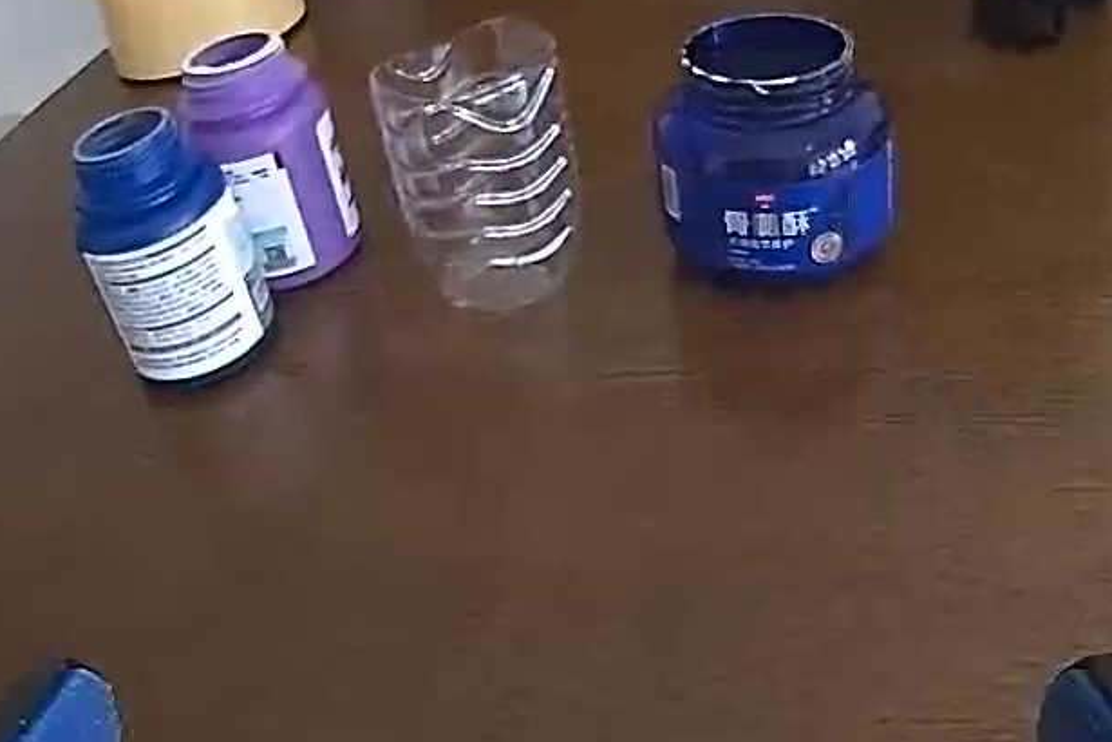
* **the brown wooden table located at (780, 558) vs the squat dark-blue jar located at (774, 160) closest:** The brown wooden table
* **the squat dark-blue jar located at (774, 160) width estimate:** 3.4 inches
* **Euclidean the squat dark-blue jar located at (774, 160)–the brown wooden table located at (780, 558):** 5.4 inches
